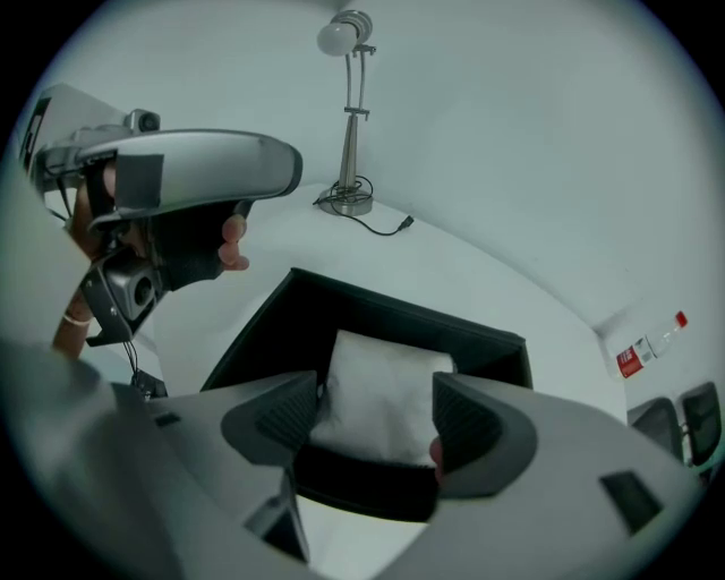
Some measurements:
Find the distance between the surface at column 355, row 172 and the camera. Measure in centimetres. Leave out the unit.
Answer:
38.8
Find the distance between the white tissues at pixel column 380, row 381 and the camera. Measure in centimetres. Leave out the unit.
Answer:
10.6
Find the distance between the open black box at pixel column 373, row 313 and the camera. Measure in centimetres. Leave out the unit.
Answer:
12.9
